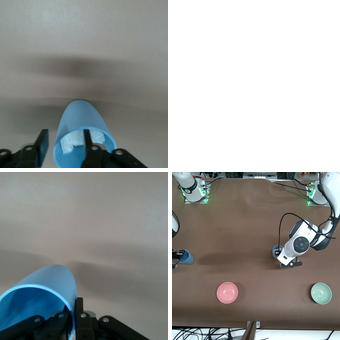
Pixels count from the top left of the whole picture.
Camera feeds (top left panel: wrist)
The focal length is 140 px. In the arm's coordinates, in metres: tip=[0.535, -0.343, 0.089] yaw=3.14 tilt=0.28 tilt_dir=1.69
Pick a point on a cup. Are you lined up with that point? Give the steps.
Cup: at (79, 117)
Going straight down, the gripper lands at: (65, 123)
Gap right in the image: about 0.020 m
Gap up in the image: about 0.011 m
Image right, in the arm's axes = (cos(yaw), sin(yaw)) = (cos(3.14), sin(3.14)) = (-1.000, 0.002)
Image up, in the arm's axes = (-sin(yaw), cos(yaw)) = (-0.002, -1.000)
Move = gap right * image right + gap up * image up = 0.020 * (-1.000, 0.002) + 0.011 * (-0.002, -1.000) = (-0.020, -0.011) m
Goal = tip + move = (0.535, -0.343) + (-0.020, -0.011) = (0.515, -0.354) m
Length of the move = sqrt((-0.020)^2 + (-0.011)^2) = 0.023 m
Lined up (within 0.02 m)? 0.023 >= 0.02, so no
